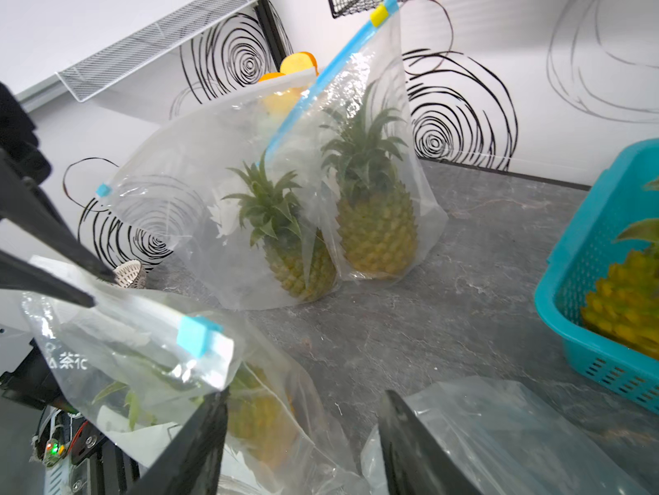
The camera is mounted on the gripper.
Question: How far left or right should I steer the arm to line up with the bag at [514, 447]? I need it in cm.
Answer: 19.6 cm to the right

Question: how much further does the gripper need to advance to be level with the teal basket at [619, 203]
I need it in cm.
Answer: 21.1 cm

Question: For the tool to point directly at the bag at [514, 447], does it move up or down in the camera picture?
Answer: down

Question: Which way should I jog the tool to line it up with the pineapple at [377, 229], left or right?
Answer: right

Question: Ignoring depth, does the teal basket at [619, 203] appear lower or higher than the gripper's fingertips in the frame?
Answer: higher

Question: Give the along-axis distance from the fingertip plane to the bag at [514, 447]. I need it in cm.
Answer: 9.0 cm

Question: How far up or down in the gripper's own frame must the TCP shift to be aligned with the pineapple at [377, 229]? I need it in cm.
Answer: 5.3 cm down

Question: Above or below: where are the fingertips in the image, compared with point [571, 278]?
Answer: below

